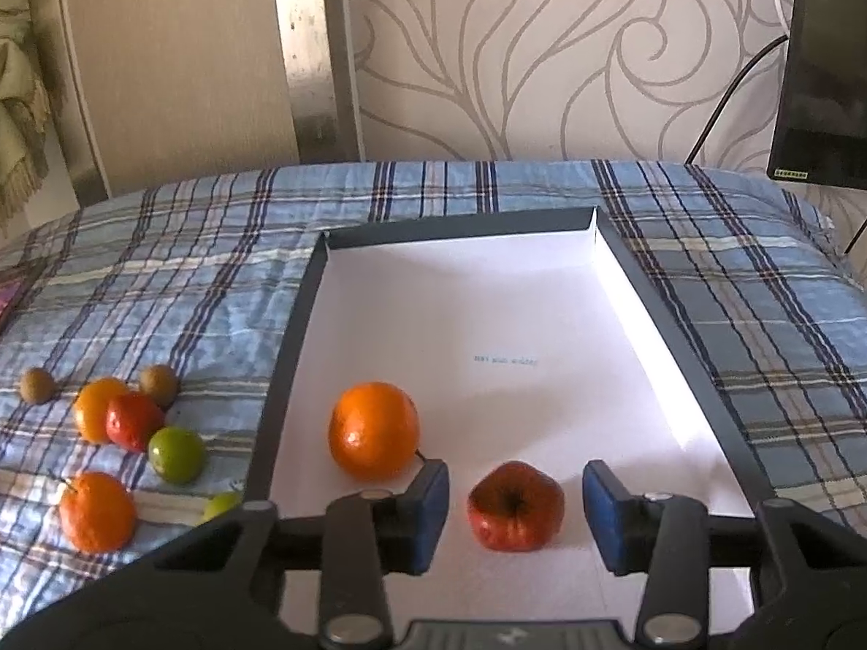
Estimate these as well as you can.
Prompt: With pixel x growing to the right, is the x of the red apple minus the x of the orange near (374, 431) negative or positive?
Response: Positive

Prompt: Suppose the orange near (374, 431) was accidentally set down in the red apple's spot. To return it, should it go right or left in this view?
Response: Left

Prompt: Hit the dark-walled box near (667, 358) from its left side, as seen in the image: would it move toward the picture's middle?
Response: No

